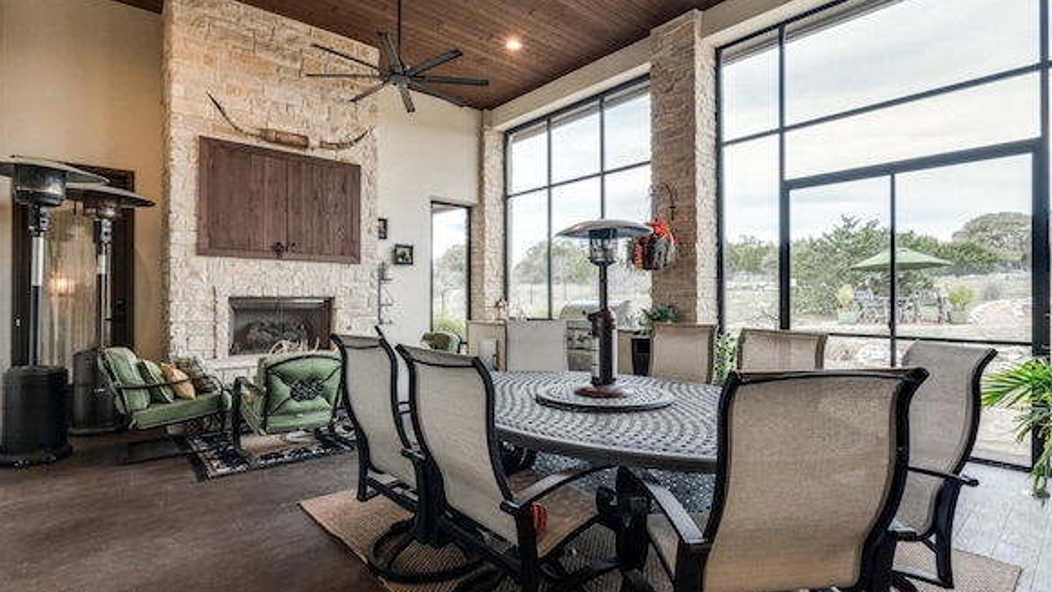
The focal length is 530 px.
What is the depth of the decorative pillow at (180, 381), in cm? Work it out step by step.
Endpoints: (168, 362), (189, 399)
Physical size ≈ 31.8 cm
Size in pixels = √((189 - 168)² + (399 - 362)²) = 43 px
Distance from the camera = focal length · physical size / size in pixels = 530 · 31.8 / 43 = 392.0 cm
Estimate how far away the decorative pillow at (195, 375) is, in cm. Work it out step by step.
Endpoints: (185, 356), (213, 392)
Physical size ≈ 35.4 cm
Size in pixels = √((213 - 185)² + (392 - 356)²) = 46 px
Distance from the camera = focal length · physical size / size in pixels = 530 · 35.4 / 46 = 407.9 cm
